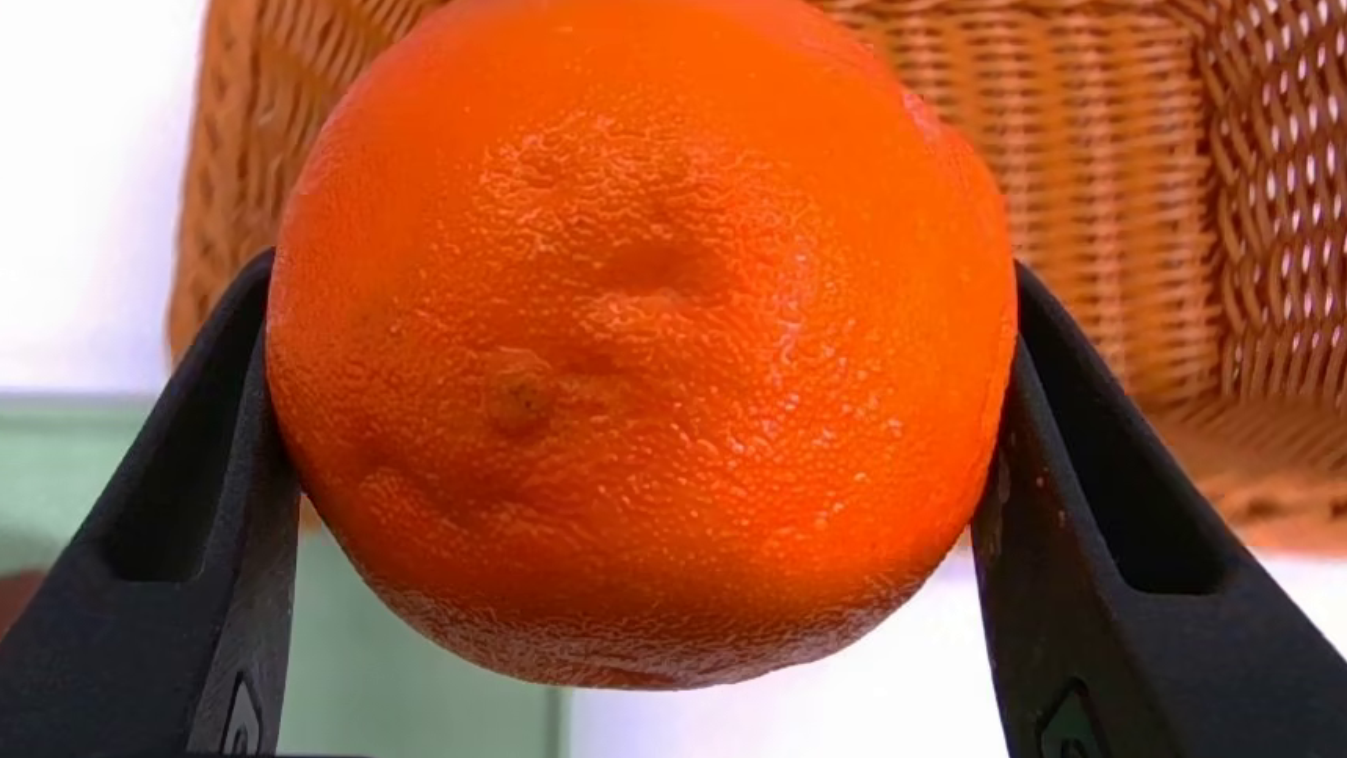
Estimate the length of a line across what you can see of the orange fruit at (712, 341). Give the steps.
Physical size ≈ 6.6 cm
Edges: (271, 278), (1005, 383)
Size in the image = √((1005 - 271)² + (383 - 278)²) = 741 px
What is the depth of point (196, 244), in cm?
22.8
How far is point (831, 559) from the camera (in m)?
0.079
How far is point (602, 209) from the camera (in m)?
0.078
